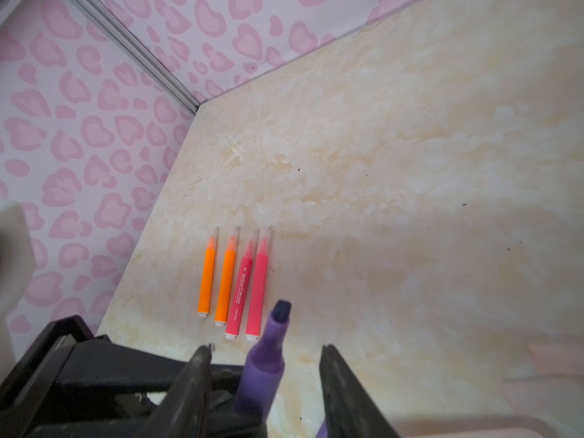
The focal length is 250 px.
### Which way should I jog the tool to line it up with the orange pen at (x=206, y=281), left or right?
left

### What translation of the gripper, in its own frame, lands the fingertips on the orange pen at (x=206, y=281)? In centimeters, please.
left: 8.4, down: 15.8 and forward: 23.2

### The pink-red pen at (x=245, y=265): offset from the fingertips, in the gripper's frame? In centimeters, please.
left: 2.2, down: 11.6 and forward: 21.2

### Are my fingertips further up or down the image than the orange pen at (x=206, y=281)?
down

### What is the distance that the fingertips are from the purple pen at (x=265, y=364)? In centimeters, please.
0.4

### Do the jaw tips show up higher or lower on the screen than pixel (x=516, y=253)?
lower

